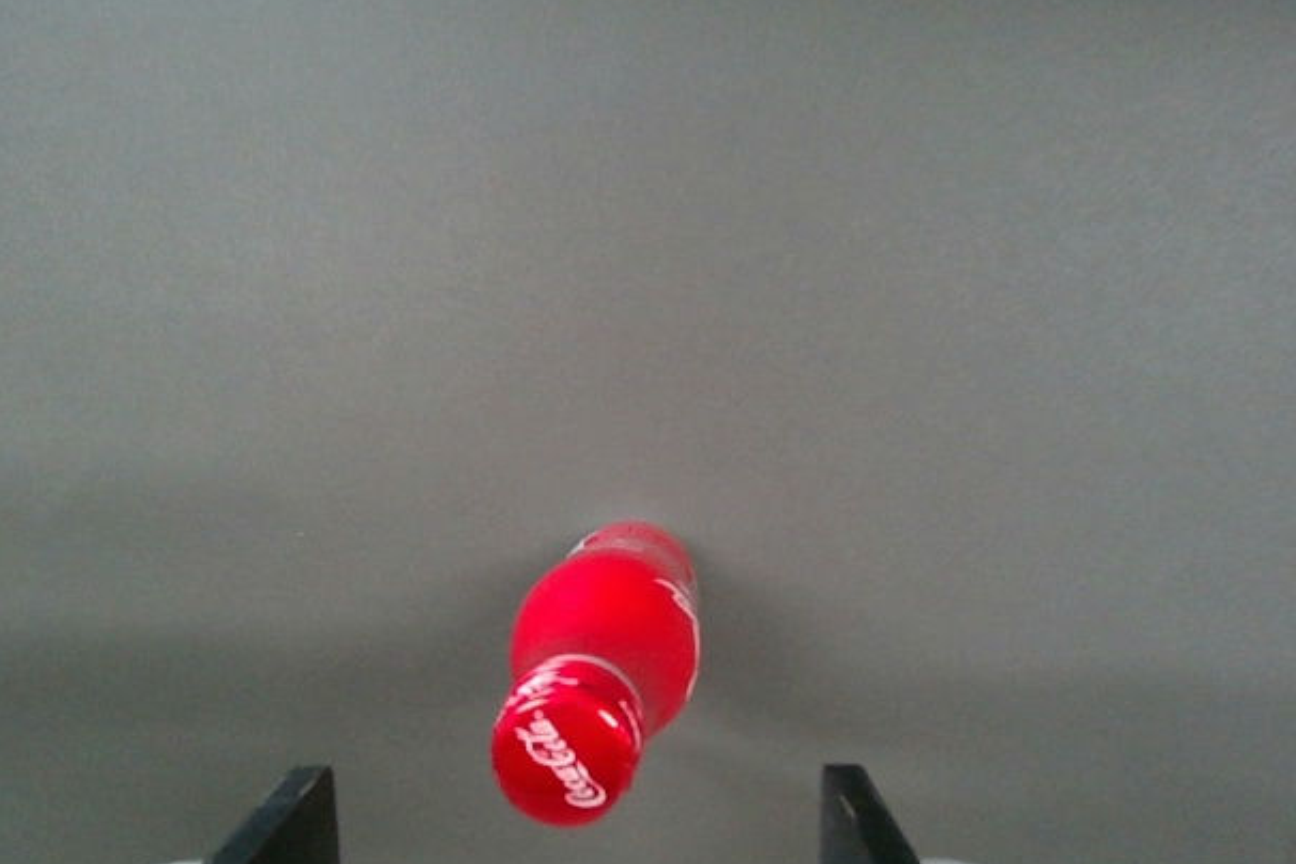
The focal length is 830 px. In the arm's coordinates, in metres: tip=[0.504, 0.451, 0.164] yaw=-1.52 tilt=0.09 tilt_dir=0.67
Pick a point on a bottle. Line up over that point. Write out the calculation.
Bottle: at (604, 634)
Going straight down, the gripper lands at: (569, 780)
Error right in the picture ~ 0.004 m
Error up in the picture ~ 0.021 m
Picture right, in the arm's axes = (cos(yaw), sin(yaw)) = (cos(-1.52), sin(-1.52)) = (0.051, -0.999)
Picture up, in the arm's axes = (-sin(yaw), cos(yaw)) = (0.999, 0.051)
Move = error right * picture right + error up * picture up = 0.004 * (0.051, -0.999) + 0.021 * (0.999, 0.051) = (0.021, -0.003) m
Target = tip + move = (0.504, 0.451) + (0.021, -0.003) = (0.525, 0.448) m
Distance to move = sqrt(0.021**2 + (-0.003)**2) = 0.021 m
Already lined up (within 0.02 m)? 0.021 >= 0.02, so no
